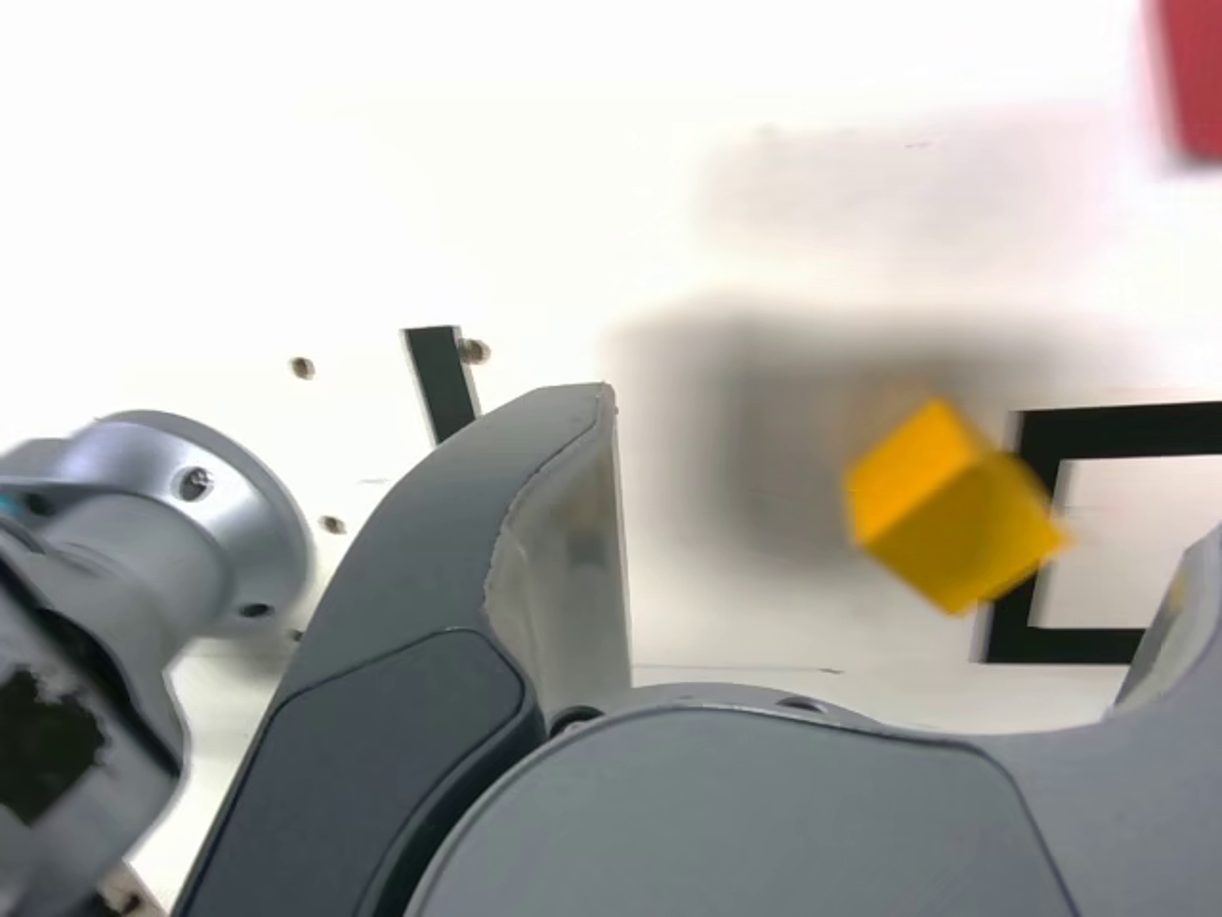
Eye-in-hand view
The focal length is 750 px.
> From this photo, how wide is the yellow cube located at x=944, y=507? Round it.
I'd put it at 6 centimeters.
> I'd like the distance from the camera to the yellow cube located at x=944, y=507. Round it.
It's 20 centimeters away.
